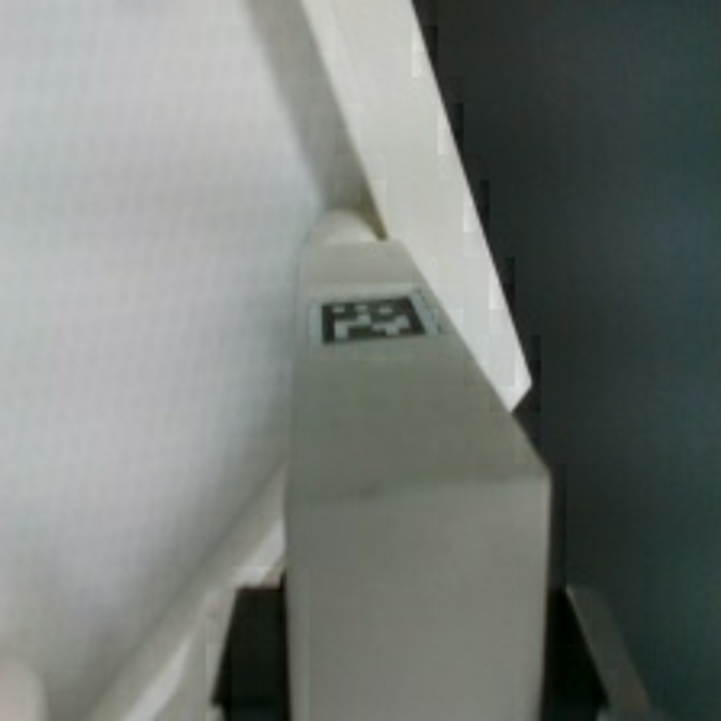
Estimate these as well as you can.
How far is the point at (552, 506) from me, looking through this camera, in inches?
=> 8.9
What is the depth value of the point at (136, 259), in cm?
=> 18.1
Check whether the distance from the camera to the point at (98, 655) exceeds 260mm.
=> No.
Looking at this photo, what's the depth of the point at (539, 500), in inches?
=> 2.6
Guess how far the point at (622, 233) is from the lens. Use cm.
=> 20.9
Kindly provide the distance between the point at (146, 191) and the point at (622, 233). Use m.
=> 0.185
